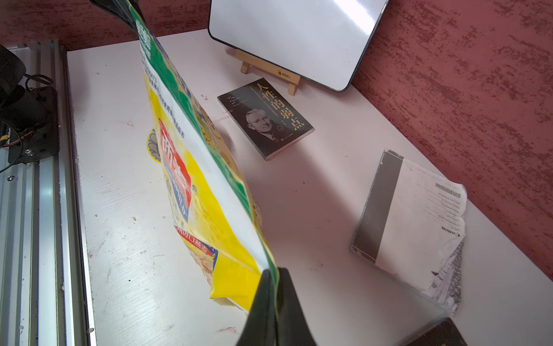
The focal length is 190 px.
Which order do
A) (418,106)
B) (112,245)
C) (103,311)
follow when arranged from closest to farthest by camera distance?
(103,311) < (112,245) < (418,106)

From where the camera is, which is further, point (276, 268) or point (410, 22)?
point (410, 22)

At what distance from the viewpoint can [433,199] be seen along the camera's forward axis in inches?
16.10

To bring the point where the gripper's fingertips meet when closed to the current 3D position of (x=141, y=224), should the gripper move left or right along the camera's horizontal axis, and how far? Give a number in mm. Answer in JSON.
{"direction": "left", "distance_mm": 231}

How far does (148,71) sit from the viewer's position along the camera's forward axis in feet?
0.436

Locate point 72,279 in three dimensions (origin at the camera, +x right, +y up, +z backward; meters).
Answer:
(-0.303, -0.154, -0.292)

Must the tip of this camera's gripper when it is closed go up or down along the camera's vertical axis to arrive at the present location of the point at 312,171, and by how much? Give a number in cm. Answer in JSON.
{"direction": "up", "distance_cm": 4.6}

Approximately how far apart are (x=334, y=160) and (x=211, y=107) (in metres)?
0.327

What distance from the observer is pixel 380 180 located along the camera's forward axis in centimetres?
42.7

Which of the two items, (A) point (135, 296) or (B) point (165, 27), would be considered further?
(B) point (165, 27)

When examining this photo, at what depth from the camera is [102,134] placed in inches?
16.57

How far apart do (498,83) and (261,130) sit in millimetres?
449

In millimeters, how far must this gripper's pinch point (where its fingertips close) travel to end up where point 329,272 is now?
281

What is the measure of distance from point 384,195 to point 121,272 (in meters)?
0.492

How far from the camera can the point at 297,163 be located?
0.435m

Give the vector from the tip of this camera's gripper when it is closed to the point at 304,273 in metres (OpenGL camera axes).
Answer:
(0.052, -0.113, -0.232)

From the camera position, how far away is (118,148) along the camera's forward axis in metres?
0.408

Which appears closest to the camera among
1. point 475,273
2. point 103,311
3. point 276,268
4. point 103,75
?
point 276,268

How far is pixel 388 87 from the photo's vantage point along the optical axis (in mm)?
523

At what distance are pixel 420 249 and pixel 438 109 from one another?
0.299 meters

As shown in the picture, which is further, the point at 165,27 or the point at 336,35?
the point at 165,27

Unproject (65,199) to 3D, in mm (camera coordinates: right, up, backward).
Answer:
(-370, -51, -345)

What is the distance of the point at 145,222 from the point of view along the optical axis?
0.341 metres

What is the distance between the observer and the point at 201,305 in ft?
0.957

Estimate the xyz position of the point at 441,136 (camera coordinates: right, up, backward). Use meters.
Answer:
(0.397, 0.072, -0.456)

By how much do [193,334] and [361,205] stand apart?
352 mm

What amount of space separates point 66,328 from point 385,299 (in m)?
0.472
